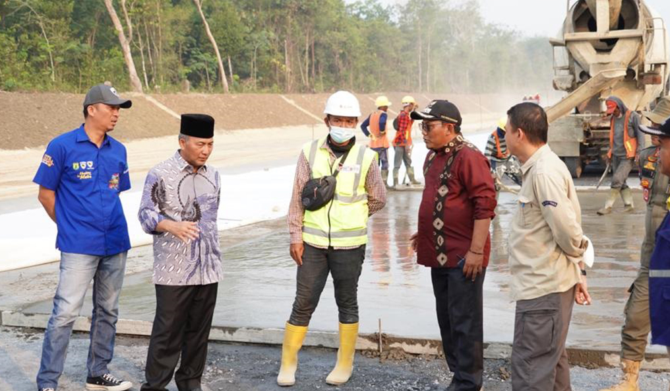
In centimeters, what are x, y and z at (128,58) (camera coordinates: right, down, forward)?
(-956, -633, 3707)

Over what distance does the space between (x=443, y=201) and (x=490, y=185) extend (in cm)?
30

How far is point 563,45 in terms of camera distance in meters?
15.7

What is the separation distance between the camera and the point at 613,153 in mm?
11949

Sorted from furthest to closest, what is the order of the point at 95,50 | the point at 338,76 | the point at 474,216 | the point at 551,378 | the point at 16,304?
the point at 338,76, the point at 95,50, the point at 16,304, the point at 474,216, the point at 551,378

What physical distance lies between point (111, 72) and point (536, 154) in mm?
36768

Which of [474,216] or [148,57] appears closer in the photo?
[474,216]

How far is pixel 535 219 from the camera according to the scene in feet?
13.2

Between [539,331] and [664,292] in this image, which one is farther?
[539,331]

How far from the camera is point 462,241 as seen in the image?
4.78 metres

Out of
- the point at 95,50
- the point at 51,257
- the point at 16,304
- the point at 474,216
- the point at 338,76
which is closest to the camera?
the point at 474,216

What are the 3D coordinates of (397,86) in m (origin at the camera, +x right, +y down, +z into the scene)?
(5.82, -10.02, 73.49)

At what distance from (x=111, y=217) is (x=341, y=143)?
156 centimetres

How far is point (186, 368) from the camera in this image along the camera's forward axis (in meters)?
4.97

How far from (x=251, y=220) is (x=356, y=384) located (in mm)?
7158

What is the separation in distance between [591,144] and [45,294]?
12344 millimetres

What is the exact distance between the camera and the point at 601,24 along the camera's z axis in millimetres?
14918

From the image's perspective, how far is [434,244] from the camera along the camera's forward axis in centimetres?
484

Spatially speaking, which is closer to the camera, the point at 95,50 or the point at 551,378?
the point at 551,378

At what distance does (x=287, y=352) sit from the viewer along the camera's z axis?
5.27 metres

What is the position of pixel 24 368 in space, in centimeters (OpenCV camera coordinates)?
(-218, 121, 564)

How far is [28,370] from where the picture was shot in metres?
5.60

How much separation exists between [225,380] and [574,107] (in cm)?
1141
